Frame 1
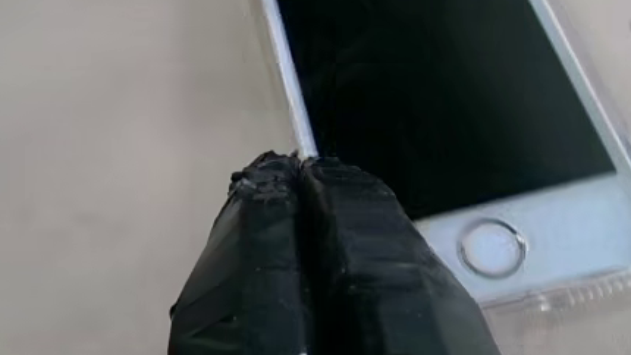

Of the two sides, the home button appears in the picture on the right.
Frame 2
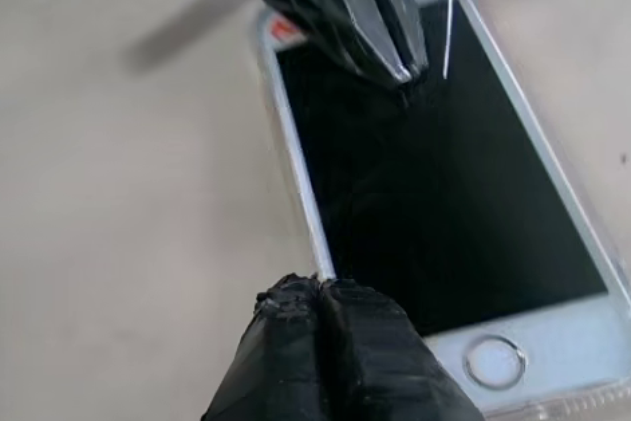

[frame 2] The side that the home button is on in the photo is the right.
